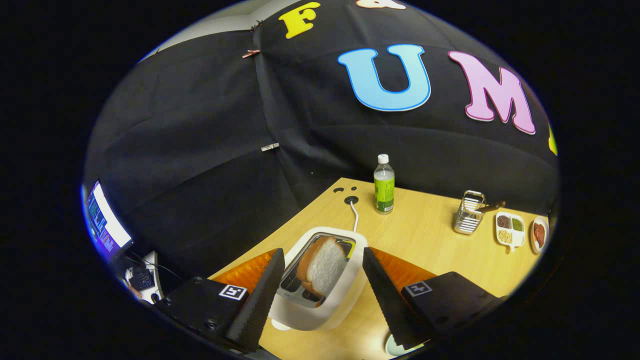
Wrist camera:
[INFO] pixel column 206, row 217 depth (from camera): 62 centimeters
[INFO] distance camera to pixel column 200, row 267: 58 centimeters
[INFO] pixel column 375, row 233 distance from viewpoint: 44 centimeters
[INFO] camera-to-pixel column 405, row 179 distance: 60 centimeters
[INFO] camera depth of pixel column 356, row 159: 69 centimeters
[INFO] range pixel column 405, row 179 to pixel column 356, row 159: 23 centimeters
[INFO] pixel column 378, row 75 depth (from camera): 41 centimeters
[INFO] pixel column 222, row 231 camera range: 69 centimeters
